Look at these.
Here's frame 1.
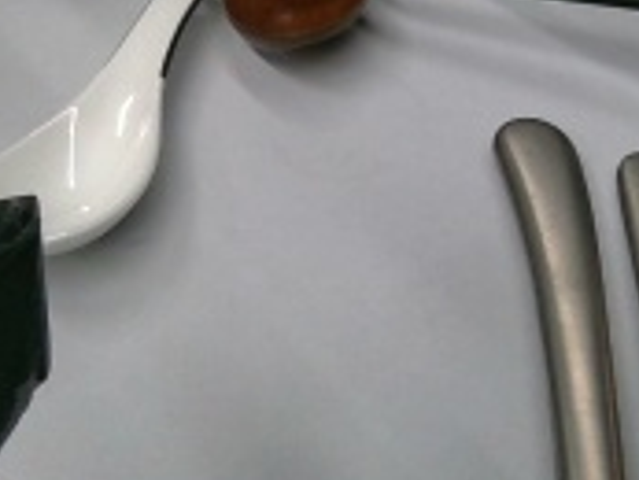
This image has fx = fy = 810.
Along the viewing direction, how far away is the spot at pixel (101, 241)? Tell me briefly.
About 190 millimetres.
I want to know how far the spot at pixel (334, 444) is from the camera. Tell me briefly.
Roughly 151 millimetres.
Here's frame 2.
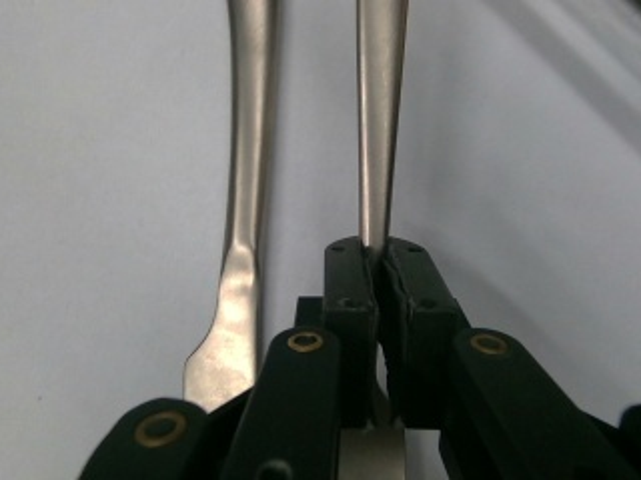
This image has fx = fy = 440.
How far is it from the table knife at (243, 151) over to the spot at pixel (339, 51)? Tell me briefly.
approx 42 millimetres
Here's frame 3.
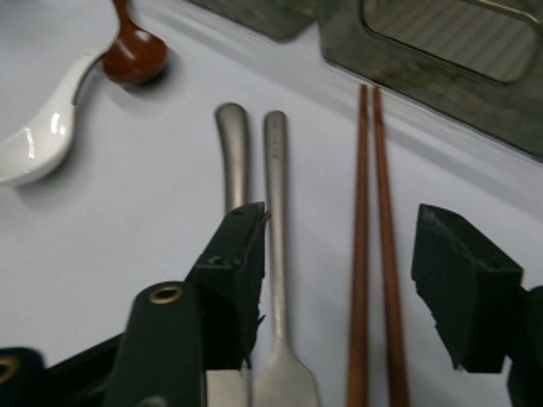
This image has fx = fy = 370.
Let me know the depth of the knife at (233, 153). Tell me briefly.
Roughly 194 millimetres.
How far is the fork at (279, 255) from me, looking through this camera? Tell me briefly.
It's about 156 millimetres away.
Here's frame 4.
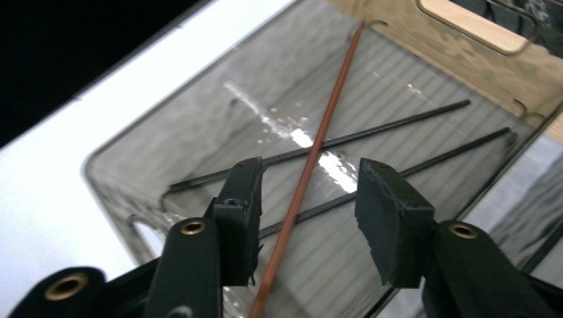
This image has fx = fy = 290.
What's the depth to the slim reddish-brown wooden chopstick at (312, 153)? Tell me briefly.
It's roughly 220 millimetres from the lens.
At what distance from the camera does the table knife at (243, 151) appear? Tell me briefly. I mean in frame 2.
127 millimetres or so.
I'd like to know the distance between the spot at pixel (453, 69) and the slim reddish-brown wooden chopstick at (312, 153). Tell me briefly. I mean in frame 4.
Around 135 millimetres.
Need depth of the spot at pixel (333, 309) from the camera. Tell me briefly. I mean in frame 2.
That's 73 millimetres.
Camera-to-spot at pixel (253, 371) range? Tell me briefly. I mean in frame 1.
Looks like 164 millimetres.
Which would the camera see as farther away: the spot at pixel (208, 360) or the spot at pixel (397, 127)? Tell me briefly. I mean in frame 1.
The spot at pixel (397, 127) is farther.
